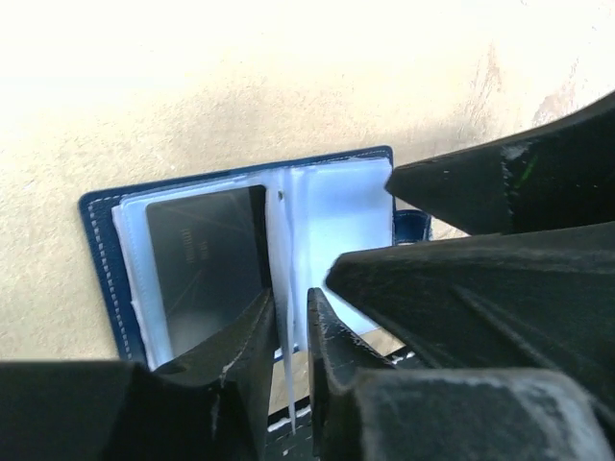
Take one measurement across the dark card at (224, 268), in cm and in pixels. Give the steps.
True size ≈ 5.0 cm
Opposite edges: (158, 280), (267, 261)
Size in pixels = √((267 − 158)² + (280 − 261)²) = 111 px
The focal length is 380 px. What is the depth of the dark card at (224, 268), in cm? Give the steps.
Depth = focal length × true size ÷ size in pixels = 380 × 5.0 ÷ 111 = 17.1 cm
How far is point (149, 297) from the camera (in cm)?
15.5
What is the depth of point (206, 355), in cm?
8.0
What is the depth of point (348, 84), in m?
0.20
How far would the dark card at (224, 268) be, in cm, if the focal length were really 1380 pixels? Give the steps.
Depth = focal length × true size ÷ size in pixels = 1380 × 5.0 ÷ 111 = 62.2 cm
